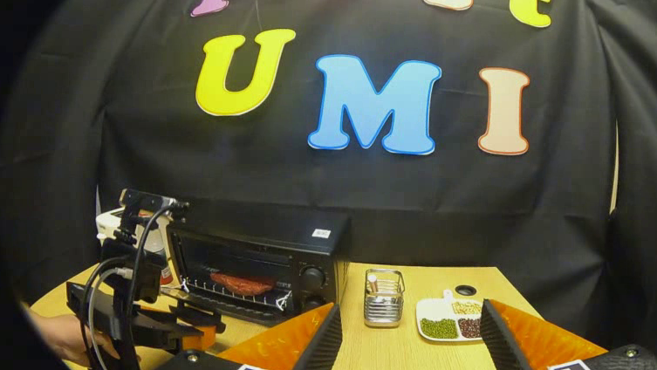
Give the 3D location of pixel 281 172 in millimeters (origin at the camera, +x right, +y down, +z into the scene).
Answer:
(-136, -40, 797)

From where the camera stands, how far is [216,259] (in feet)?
1.724

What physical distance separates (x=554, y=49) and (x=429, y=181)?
2.215 ft

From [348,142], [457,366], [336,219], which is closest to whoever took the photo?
[457,366]

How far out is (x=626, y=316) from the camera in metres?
0.361

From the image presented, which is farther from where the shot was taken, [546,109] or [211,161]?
[211,161]

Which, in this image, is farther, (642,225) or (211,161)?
(211,161)

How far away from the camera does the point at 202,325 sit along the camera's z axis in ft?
1.007

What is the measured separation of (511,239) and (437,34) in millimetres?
733

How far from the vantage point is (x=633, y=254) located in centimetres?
39.6

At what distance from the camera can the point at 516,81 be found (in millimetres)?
633

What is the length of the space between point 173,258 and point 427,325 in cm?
50.2

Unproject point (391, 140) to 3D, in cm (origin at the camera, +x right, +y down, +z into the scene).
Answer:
(16.3, -13.6, 71.9)

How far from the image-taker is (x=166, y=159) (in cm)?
85.3

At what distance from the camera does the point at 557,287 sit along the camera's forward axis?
0.596 metres

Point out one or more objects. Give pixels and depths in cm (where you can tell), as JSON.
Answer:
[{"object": "steak", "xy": [242, 282]}, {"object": "basket", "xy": [384, 298], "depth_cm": 49.3}]

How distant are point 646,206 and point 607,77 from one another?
0.506 metres

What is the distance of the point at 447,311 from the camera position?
47.0cm
